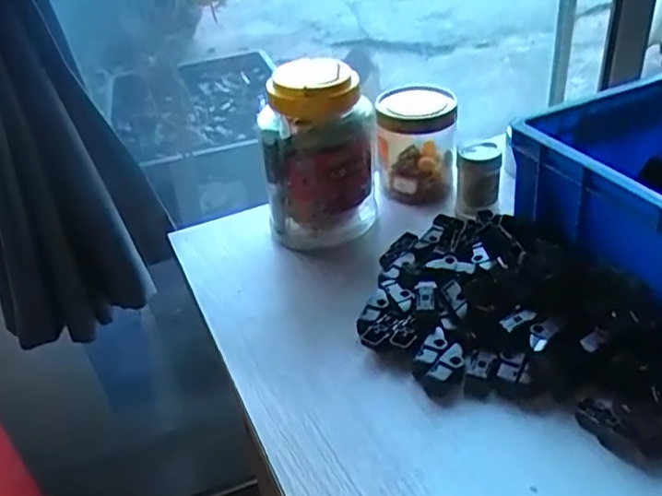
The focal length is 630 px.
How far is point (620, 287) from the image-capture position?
18.76 inches

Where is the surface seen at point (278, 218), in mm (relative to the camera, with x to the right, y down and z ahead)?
(-54, -31, 656)

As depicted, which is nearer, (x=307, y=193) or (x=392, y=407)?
(x=392, y=407)

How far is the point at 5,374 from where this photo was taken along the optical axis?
3.313ft

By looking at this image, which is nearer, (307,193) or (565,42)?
(307,193)

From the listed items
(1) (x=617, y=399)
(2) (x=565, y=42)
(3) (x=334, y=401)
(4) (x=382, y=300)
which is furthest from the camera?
(2) (x=565, y=42)

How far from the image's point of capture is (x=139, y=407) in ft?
3.948

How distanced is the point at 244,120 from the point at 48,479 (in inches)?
30.08

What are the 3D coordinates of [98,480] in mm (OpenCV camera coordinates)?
(-425, 425, 1152)

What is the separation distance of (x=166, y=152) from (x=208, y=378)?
1.479 feet

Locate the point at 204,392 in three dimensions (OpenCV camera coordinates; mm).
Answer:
(-240, 273, 1196)

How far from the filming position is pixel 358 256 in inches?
24.52

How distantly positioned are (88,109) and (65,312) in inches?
9.04

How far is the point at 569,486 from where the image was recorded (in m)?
0.413

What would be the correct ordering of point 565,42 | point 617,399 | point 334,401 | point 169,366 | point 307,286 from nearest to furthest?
point 617,399 → point 334,401 → point 307,286 → point 565,42 → point 169,366

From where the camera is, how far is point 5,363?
990mm

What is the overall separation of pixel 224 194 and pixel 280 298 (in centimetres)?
74.1

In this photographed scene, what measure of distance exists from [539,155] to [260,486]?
0.945 m

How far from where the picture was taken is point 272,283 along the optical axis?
0.611 m

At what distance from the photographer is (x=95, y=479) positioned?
115.1cm

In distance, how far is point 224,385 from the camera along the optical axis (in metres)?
1.184

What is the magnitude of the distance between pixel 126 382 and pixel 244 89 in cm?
70.9

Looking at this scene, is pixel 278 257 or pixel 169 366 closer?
pixel 278 257
